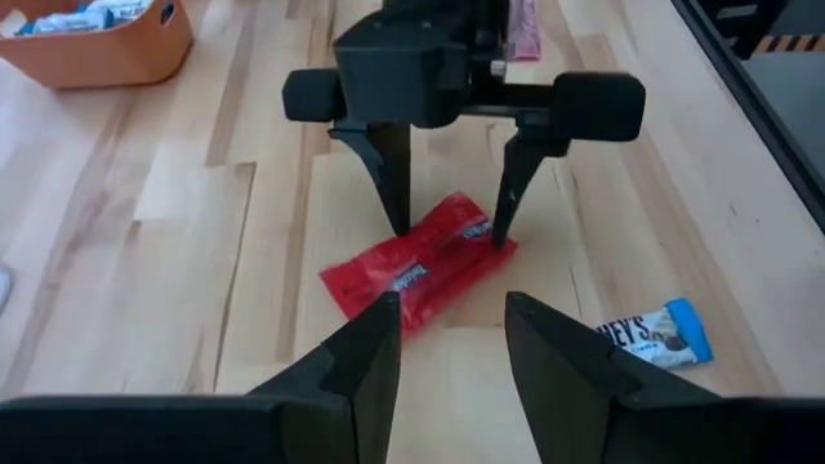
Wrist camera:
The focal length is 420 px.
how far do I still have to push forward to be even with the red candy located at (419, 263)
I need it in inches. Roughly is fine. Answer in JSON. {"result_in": 5}
